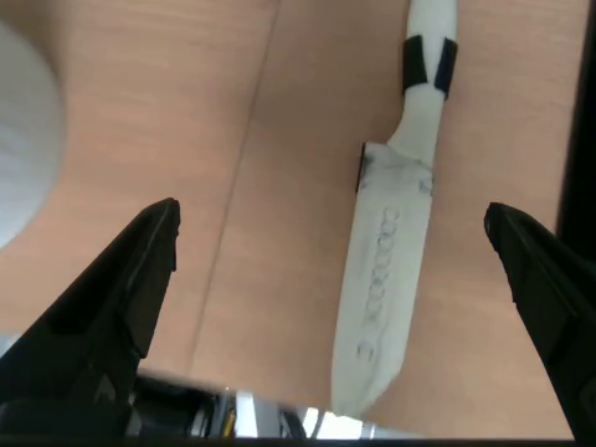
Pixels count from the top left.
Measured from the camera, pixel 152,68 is 25.6 centimetres away.
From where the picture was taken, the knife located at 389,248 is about 22.3 centimetres away.
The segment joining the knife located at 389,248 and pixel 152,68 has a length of 18.3 centimetres.
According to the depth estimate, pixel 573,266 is 9.2 centimetres from the camera.
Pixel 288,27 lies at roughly 25.5 centimetres from the camera.
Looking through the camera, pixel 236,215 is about 24.2 centimetres away.
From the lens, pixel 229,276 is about 23.8 centimetres away.
